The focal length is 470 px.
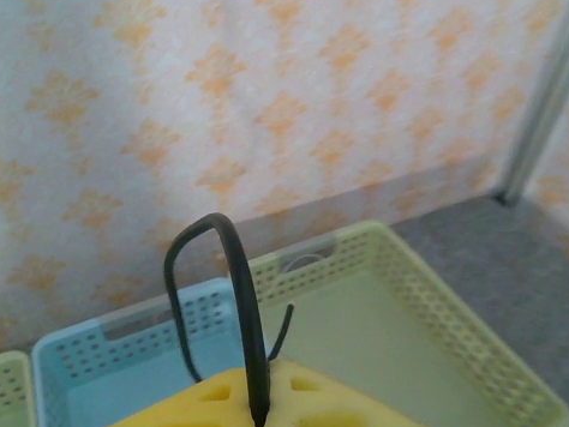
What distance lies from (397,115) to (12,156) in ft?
1.424

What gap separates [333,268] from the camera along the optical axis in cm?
60.4

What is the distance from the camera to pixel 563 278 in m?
0.650

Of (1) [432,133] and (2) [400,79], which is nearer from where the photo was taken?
(2) [400,79]

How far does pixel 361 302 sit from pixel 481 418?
0.180m

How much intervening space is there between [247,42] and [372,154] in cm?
24.4

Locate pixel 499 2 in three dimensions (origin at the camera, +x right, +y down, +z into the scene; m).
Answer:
(0.251, -0.246, 0.559)

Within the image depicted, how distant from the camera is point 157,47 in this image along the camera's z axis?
408 mm

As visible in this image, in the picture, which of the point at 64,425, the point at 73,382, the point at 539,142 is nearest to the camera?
the point at 64,425

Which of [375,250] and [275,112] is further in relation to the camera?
[375,250]

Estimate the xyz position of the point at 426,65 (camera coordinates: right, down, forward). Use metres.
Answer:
(0.169, -0.176, 0.568)

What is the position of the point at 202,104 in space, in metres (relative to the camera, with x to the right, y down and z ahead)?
(-0.081, -0.107, 0.462)

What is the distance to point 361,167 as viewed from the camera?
0.627 metres

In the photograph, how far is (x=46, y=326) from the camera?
540 mm

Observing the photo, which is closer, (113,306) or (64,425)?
(64,425)

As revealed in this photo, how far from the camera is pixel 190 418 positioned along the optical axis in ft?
0.231

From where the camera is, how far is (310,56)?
0.487 metres

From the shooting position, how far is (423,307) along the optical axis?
0.557 m

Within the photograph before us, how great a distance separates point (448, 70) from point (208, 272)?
1.292 ft

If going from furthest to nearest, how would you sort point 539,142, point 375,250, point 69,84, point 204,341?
point 539,142, point 375,250, point 204,341, point 69,84

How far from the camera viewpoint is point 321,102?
530mm

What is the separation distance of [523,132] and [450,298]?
35.8 cm

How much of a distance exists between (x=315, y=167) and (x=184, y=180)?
0.167m
